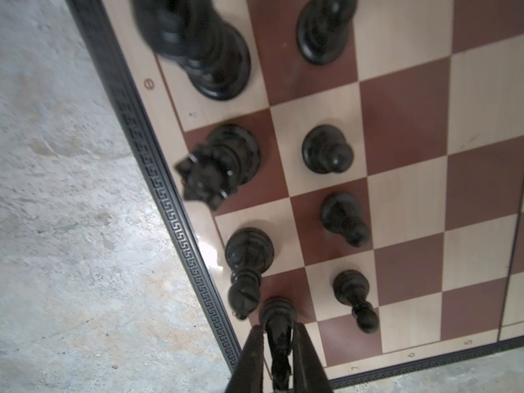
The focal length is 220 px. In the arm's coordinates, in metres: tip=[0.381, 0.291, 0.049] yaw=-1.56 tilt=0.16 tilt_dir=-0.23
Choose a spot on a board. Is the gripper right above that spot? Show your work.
Board: at (407, 102)
Going straight down, the gripper lands at: (274, 338)
Error right in the image ≈ 0.047 m
Error up in the image ≈ 0.087 m
Image right, in the arm's axes = (cos(yaw), sin(yaw)) = (cos(-1.56), sin(-1.56)) = (0.011, -1.000)
Image up, in the arm's axes = (-sin(yaw), cos(yaw)) = (1.000, 0.011)
Move = error right × image right + error up × image up = 0.047 × (0.011, -1.000) + 0.087 × (1.000, 0.011) = (0.088, -0.046) m
New position = tip + move = (0.381, 0.291) + (0.088, -0.046) = (0.469, 0.245) m
Length of the move = √(0.088² + (-0.046)²) = 0.099 m
Lined up (within 0.02 m)? 0.099 ≥ 0.02, so no
